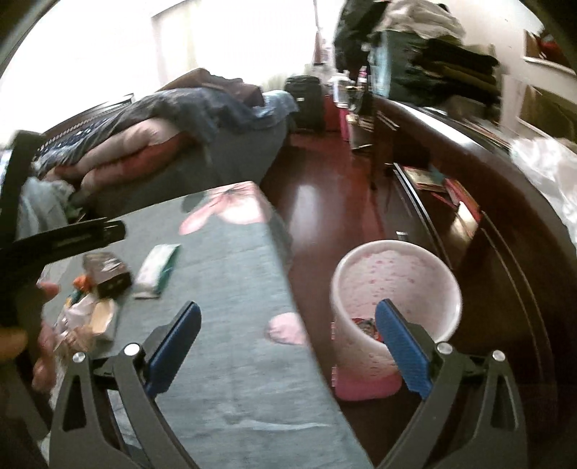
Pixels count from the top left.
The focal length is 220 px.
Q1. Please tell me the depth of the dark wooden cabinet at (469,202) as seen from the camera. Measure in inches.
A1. 15.8 inches.

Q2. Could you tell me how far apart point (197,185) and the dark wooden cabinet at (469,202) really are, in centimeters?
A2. 75.5 centimeters.

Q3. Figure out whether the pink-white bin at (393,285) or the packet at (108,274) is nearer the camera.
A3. The packet.

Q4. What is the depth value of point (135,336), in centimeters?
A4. 18.5 centimeters.

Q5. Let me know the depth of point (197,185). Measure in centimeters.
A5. 62.1 centimeters.

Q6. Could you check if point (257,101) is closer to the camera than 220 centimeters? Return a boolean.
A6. True

